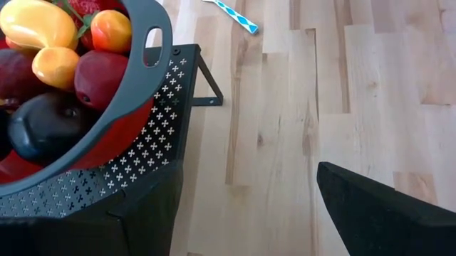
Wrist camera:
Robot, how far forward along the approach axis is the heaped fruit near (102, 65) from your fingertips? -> 70 millimetres.
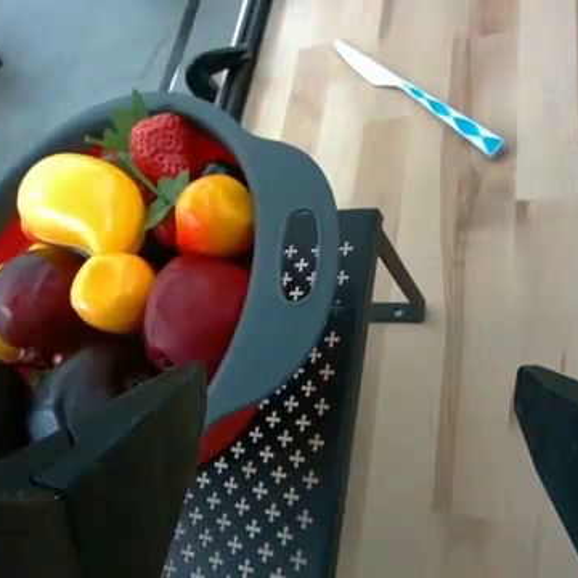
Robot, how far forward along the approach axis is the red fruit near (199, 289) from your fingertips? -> 73 millimetres.
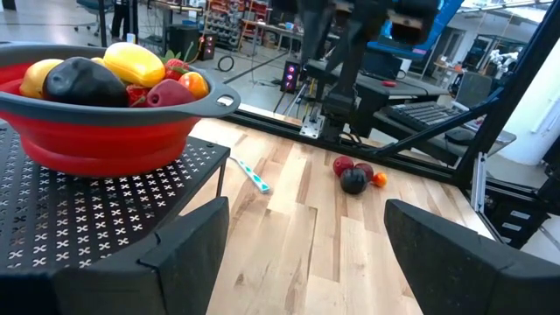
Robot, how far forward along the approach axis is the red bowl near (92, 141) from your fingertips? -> 91 millimetres.
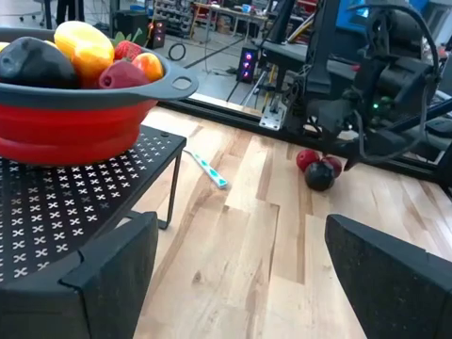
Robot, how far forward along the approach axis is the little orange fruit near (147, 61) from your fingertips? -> 157 millimetres.
